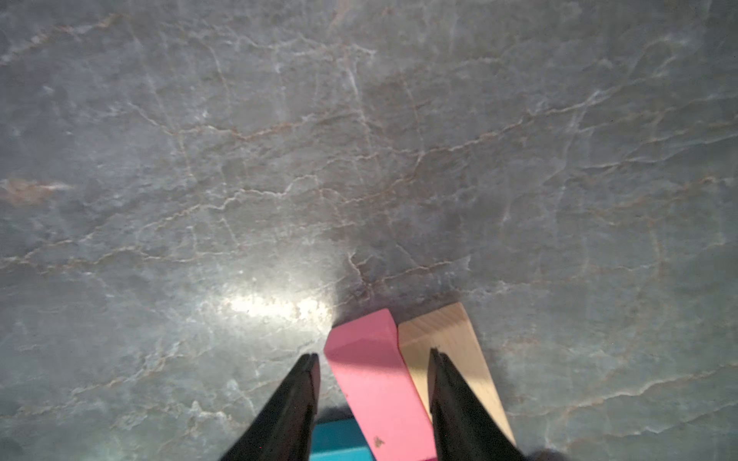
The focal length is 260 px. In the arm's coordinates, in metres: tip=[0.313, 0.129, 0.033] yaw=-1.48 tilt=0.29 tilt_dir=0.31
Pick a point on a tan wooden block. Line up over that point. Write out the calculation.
Tan wooden block: at (444, 332)
Going straight down, the gripper lands at: (371, 367)
Offset right in the picture ≈ 0.027 m
Offset up in the picture ≈ 0.012 m
Picture right, in the arm's axes = (cos(yaw), sin(yaw)) = (cos(-1.48), sin(-1.48)) = (0.091, -0.996)
Picture up, in the arm's axes = (-sin(yaw), cos(yaw)) = (0.996, 0.091)
Move = offset right · picture right + offset up · picture up = 0.027 · (0.091, -0.996) + 0.012 · (0.996, 0.091) = (0.014, -0.026) m
Target = tip + move = (0.313, 0.129) + (0.014, -0.026) = (0.327, 0.103) m
Distance to move = √(0.014² + (-0.026)²) = 0.030 m
Lined up to begin with (within 0.02 m)? 0.030 ≥ 0.02, so no
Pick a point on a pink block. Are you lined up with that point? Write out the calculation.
Pink block: at (371, 382)
Going straight down, the gripper lands at: (371, 367)
Offset right in the picture ≈ -0.001 m
Offset up in the picture ≈ -0.006 m
Picture right, in the arm's axes = (cos(yaw), sin(yaw)) = (cos(-1.48), sin(-1.48)) = (0.091, -0.996)
Picture up, in the arm's axes = (-sin(yaw), cos(yaw)) = (0.996, 0.091)
Move = offset right · picture right + offset up · picture up = -0.001 · (0.091, -0.996) + (-0.006) · (0.996, 0.091) = (-0.006, 0.000) m
Target = tip + move = (0.313, 0.129) + (-0.006, 0.000) = (0.307, 0.129) m
Distance to move = √((-0.006)² + 0.000²) = 0.006 m
Lined up (within 0.02 m)? 0.006 < 0.02, so yes
